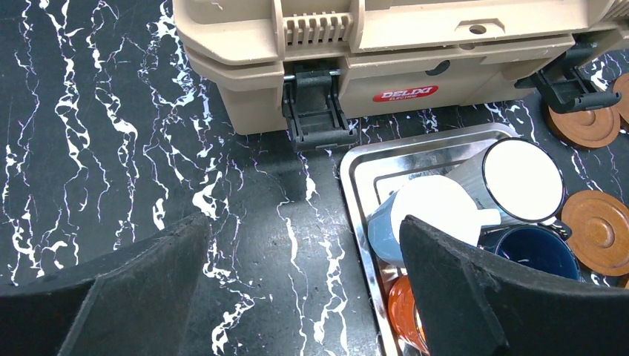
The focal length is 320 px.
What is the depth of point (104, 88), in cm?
40.1
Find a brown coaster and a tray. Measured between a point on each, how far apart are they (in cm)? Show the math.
Brown coaster: pixel (595, 214), depth ≈ 41.2 cm
Tray: pixel (380, 165), depth ≈ 40.8 cm
Gap across the image ≈ 28.8 cm
Depth gap = 41.2 − 40.8 = 0.4 cm
Straight-line distance = √(gap across the image² + depth gap²) = √(28.8² + 0.4²) = 28.8 cm
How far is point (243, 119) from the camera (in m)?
0.348
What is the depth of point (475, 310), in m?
0.089
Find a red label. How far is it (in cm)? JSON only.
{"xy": [413, 93], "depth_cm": 36.7}
